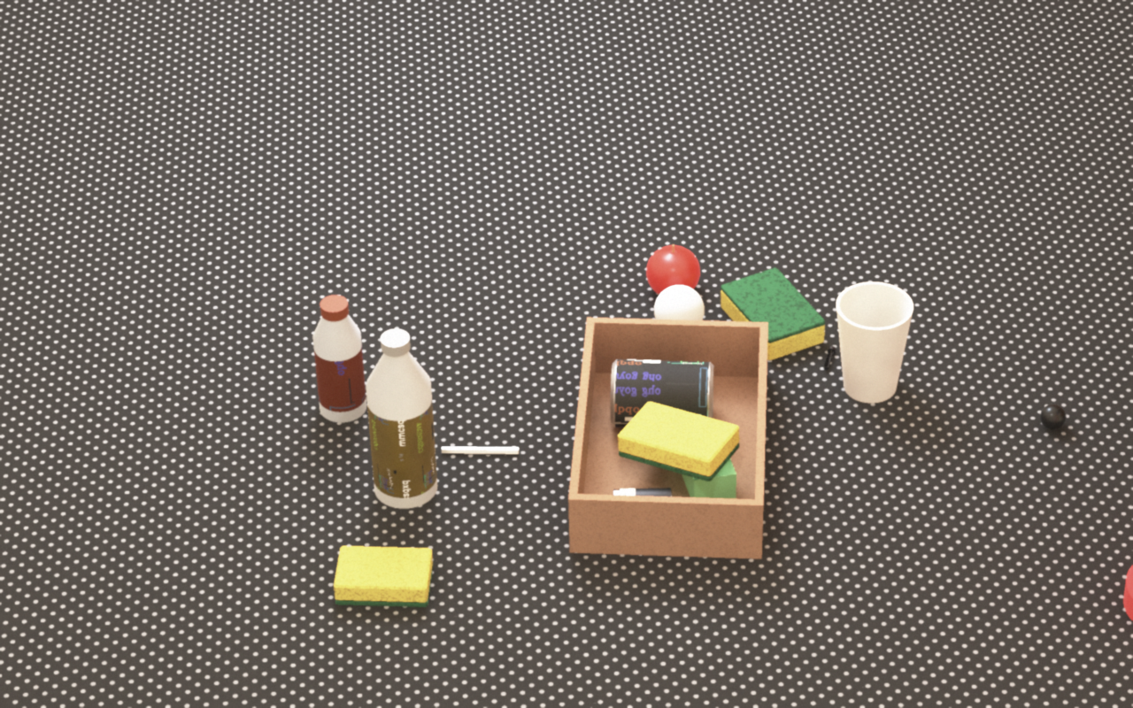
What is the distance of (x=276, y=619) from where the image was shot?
300.4 centimetres

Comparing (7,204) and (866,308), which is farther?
(7,204)

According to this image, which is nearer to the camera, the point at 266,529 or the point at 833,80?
the point at 266,529

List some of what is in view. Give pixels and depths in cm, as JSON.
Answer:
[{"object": "bottle", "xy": [401, 426], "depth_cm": 305.8}, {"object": "ball", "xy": [1052, 417], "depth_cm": 319.0}]

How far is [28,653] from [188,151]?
875 mm

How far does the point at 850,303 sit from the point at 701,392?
20.4cm

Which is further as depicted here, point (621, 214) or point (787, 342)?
point (621, 214)

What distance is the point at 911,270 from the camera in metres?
3.433

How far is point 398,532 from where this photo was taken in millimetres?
3103

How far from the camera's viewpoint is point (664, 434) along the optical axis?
10.190 ft

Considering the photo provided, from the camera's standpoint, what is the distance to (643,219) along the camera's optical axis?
3.521 metres

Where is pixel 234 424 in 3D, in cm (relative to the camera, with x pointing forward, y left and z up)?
(324.4, 36.6, -7.8)

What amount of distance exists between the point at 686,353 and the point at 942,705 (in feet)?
1.846

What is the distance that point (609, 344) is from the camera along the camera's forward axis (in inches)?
128.67

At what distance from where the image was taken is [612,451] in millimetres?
3191

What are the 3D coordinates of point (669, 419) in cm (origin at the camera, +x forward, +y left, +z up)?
(312.8, -11.0, -7.0)

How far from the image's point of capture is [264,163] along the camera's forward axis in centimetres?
362.5

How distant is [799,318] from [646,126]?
1.500ft
